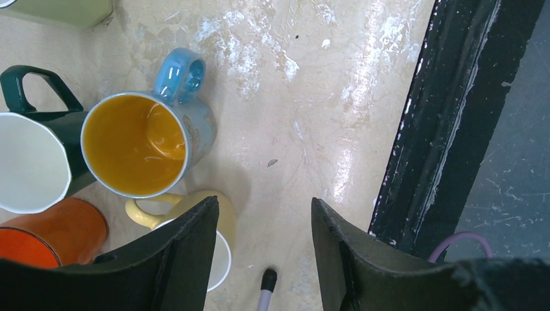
Operator: Determine whether the gripper fingers lie to the left or right of the handle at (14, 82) in image coordinates.
Robot: Right
Operator: which way should the gripper go, right or left, to give the orange mug at (50, 239) more room?
Robot: Right
Operator: quick one: in the image, would the blue mug at (148, 136) go down or up to get to the pale yellow mug at (227, 226)?
Robot: Down
Operator: Tell me if the dark green mug at (45, 173) is on the right or left side of the gripper as shown in the photo.
Robot: Left
Operator: Relative to the photo, should the orange mug at (50, 239) be pushed down or up so it arrives at the handle?
Robot: Up
Operator: Imagine sliding the pale yellow mug at (227, 226) to where the dark green mug at (45, 173) is: how far left/right, up/down and forward/back does it go, by the camera's axes? Give it in centimetres.
Robot: 14.0 centimeters left, 5.5 centimeters up, 5.0 centimeters back
Operator: Keeping the blue mug at (148, 136) still, would the gripper need to go left to be in line with it?
Robot: Yes
